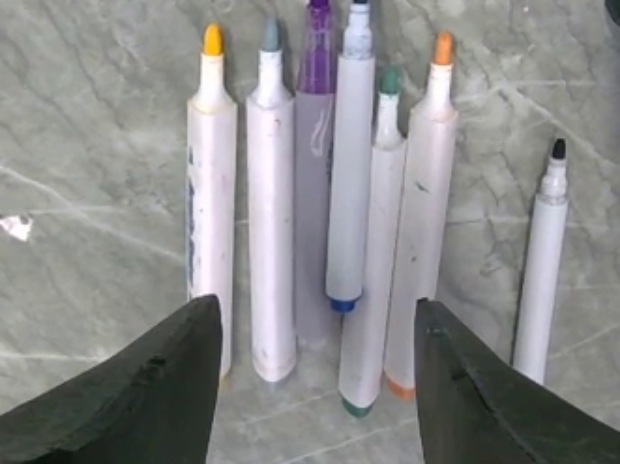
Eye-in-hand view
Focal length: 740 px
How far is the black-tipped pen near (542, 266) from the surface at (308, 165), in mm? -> 74
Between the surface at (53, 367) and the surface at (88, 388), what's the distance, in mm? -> 150
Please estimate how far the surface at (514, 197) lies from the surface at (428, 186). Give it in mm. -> 28
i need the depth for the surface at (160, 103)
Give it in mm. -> 192
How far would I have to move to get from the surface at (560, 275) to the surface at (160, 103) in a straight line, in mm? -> 126
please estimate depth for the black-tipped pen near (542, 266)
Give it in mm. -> 208
